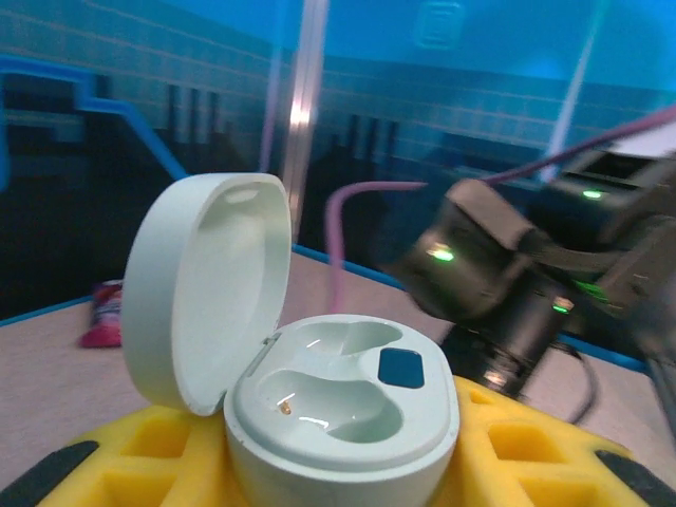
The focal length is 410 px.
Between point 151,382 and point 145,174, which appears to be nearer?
point 151,382

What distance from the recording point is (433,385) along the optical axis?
0.072m

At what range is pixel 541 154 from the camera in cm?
69.2

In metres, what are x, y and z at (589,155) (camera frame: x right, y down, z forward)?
(0.162, -0.063, 0.262)

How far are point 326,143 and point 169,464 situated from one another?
2.846 ft

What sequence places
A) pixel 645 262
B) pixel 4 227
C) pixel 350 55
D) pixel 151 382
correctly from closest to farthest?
pixel 151 382, pixel 645 262, pixel 4 227, pixel 350 55

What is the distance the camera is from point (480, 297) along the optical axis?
0.716 ft

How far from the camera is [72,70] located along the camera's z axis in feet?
1.627

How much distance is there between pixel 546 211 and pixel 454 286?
3.51 inches

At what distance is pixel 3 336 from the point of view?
1.486 feet

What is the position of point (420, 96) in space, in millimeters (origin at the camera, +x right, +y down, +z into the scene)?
(155, -293, 768)

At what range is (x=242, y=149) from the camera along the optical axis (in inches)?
31.08

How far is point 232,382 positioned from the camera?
74 millimetres

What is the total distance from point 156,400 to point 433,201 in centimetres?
18.2

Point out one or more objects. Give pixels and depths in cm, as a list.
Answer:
- charging case (343, 407): 6.9 cm

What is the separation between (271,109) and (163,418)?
2.717ft

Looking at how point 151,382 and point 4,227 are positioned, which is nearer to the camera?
point 151,382

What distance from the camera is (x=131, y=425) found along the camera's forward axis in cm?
6.6
